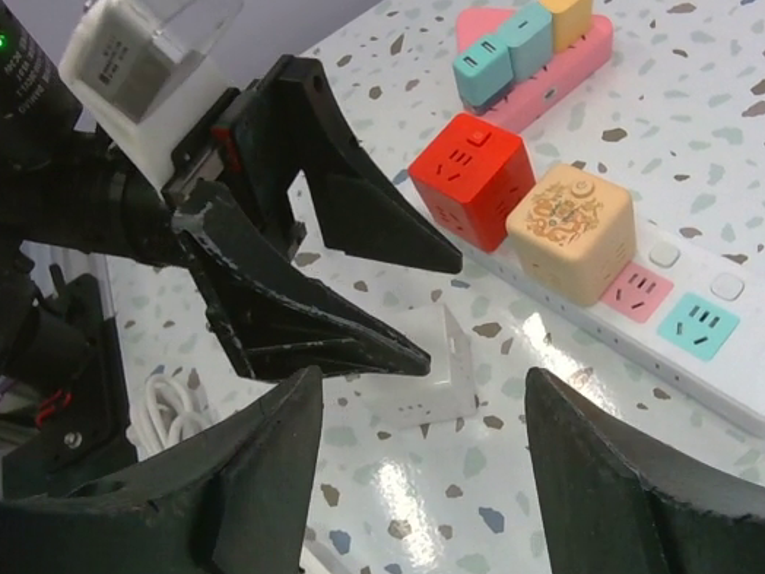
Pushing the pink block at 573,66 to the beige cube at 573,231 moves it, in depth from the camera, closer
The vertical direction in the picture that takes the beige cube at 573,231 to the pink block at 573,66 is up.
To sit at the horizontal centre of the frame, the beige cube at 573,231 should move left.
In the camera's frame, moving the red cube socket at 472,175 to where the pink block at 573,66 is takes 9.0 centimetres right, 11.5 centimetres up and 10.4 centimetres forward.
